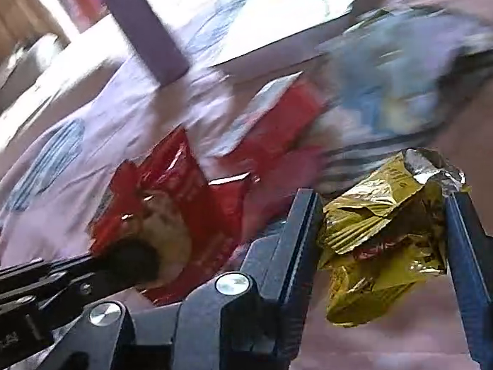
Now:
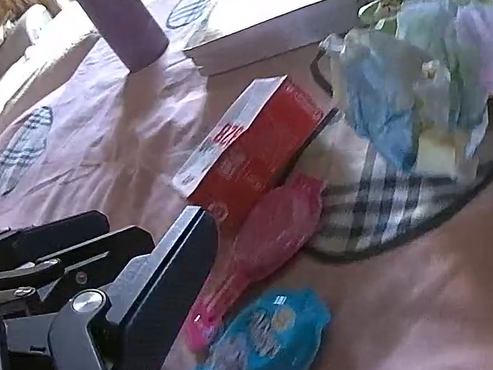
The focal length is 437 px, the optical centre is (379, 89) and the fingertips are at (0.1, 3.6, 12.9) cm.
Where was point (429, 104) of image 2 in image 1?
[392, 81]
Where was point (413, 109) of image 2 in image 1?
[383, 86]
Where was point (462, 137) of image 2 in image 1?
[415, 103]
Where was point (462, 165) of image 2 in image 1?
[419, 127]
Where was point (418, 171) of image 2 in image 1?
[389, 133]
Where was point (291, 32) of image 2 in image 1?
[297, 49]
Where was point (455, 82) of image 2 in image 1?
[411, 67]
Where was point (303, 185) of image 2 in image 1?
[310, 150]
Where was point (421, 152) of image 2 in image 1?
[390, 118]
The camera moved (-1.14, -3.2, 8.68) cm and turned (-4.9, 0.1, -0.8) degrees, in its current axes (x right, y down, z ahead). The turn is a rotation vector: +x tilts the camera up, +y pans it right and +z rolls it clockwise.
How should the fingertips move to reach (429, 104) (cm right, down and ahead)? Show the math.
Match in image 1: (392, 81)
Lens distortion: small
With the camera's turn undone = (392, 81) rotated by (4.9, -0.1, 0.8) degrees = (392, 44)
Parallax in y = 44 - 104 = -60 px
Pixels from centre = 44 - 89 = -45 px
Depth = (focal length × move down - pixels from centre × move ahead) / parallax = (437 × (-3.2) - (-45) × 8.68) / (-60) = (-1398.4 - (-390.6)) / (-60) = -1007.8 / (-60) = 16.8 cm
Right of the camera = (x - centre x) × depth / focal length = (429 - 379) × 16.8 / 437 = 1.9 cm
Down from the camera = (y - centre y) × depth / focal length = (104 - 89) × 16.8 / 437 = 0.6 cm
Offset = (right, down, depth) - fingertips = (1.9, 0.6, 16.8) - (0.1, 3.6, 12.9) = (1.8, -3.0, 3.9) cm
Is that point where the fingertips would close? no
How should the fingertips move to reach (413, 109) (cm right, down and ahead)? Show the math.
Match in image 1: (383, 86)
Lens distortion: small
With the camera's turn undone = (383, 86) rotated by (4.9, -0.1, 0.8) degrees = (383, 49)
Parallax in y = 49 - 109 = -60 px
Pixels from centre = 49 - 89 = -40 px
Depth = (focal length × move down - pixels from centre × move ahead) / parallax = (437 × (-3.2) - (-40) × 8.68) / (-60) = (-1398.4 - (-347.2)) / (-60) = -1051.2 / (-60) = 17.5 cm
Right of the camera = (x - centre x) × depth / focal length = (413 - 379) × 17.5 / 437 = 1.4 cm
Down from the camera = (y - centre y) × depth / focal length = (109 - 89) × 17.5 / 437 = 0.8 cm
Offset = (right, down, depth) - fingertips = (1.4, 0.8, 17.5) - (0.1, 3.6, 12.9) = (1.3, -2.8, 4.6) cm
Is that point where the fingertips would close? no
